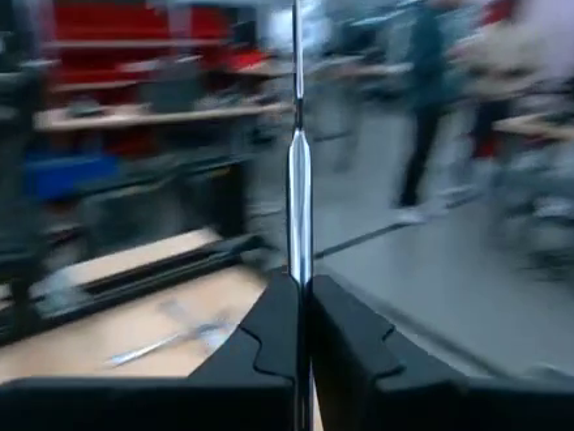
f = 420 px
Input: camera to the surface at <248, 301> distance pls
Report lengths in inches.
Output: 28.0
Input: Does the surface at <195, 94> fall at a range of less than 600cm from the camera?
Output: yes
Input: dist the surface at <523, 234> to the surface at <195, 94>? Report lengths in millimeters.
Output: 2552
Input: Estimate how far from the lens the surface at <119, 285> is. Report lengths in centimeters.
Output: 71.7
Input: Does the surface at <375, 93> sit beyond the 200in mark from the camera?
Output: no
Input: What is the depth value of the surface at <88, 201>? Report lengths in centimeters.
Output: 222.8
